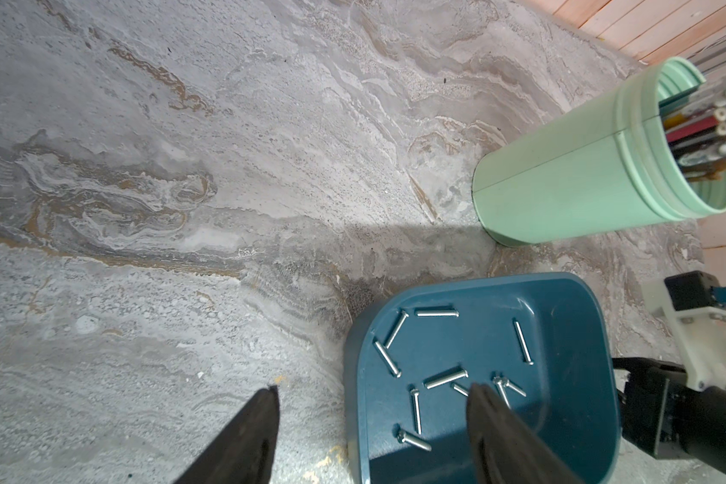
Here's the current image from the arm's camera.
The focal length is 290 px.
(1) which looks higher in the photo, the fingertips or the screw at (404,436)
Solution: the fingertips
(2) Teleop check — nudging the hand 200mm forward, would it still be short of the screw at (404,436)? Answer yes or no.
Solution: no
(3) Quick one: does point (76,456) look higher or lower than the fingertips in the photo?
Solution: lower
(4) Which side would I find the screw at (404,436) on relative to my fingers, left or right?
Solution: right
